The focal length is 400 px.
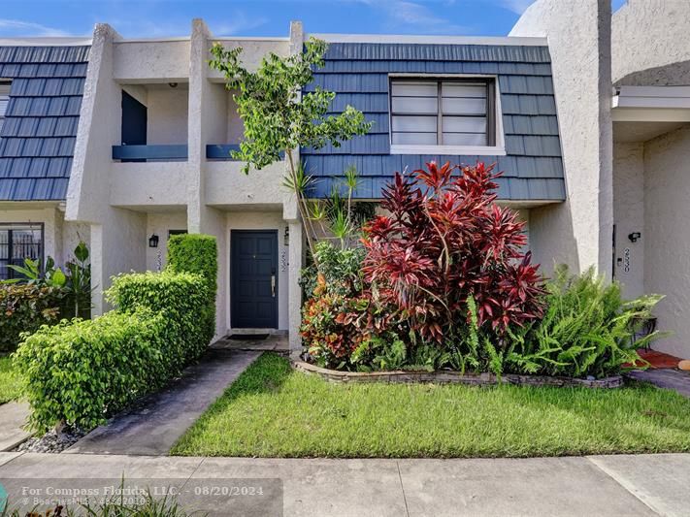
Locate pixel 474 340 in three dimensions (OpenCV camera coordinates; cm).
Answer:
(181, 115, 550)

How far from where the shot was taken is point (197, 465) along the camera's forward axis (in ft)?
12.0

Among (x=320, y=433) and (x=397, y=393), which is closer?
(x=320, y=433)

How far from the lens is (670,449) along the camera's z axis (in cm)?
381

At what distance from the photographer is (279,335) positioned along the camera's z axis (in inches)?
364

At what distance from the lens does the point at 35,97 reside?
8417 millimetres

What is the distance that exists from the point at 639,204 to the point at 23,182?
12.6 metres

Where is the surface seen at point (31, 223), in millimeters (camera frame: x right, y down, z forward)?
(-7254, -810, 9419)

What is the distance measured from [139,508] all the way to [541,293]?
5219mm

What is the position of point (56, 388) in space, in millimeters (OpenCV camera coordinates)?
(-3009, 1360, 4242)

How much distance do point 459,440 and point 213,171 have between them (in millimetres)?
6843

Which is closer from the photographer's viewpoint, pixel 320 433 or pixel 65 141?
pixel 320 433

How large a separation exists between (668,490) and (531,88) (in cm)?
727

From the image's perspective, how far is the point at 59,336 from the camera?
445 centimetres

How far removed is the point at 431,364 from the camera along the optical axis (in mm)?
5677

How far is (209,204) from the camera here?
326 inches

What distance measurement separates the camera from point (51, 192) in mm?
7924

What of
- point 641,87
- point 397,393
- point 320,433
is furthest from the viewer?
point 641,87

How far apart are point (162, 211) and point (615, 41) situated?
36.8 ft

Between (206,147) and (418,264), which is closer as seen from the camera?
(418,264)

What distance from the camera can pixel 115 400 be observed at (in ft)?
15.5

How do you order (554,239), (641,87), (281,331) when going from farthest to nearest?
(281,331) → (554,239) → (641,87)

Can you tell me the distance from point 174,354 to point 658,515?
5.86 metres
